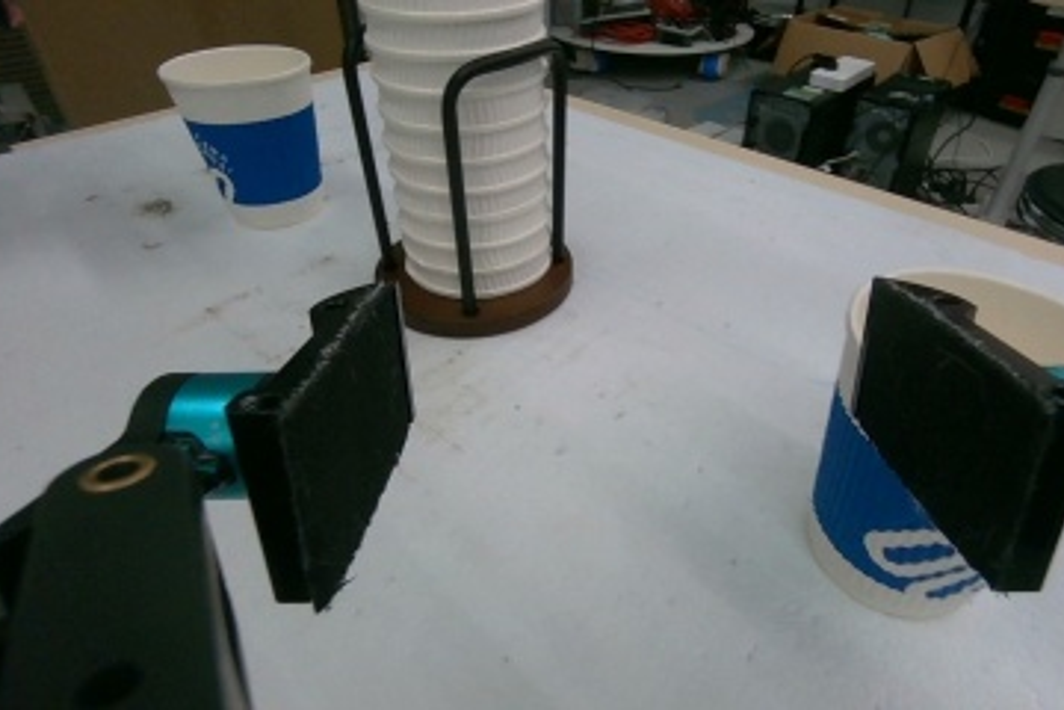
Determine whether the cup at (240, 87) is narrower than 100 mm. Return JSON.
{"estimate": true}
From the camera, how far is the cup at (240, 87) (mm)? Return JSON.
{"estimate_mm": 340}
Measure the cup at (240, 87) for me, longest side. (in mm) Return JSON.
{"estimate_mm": 107}
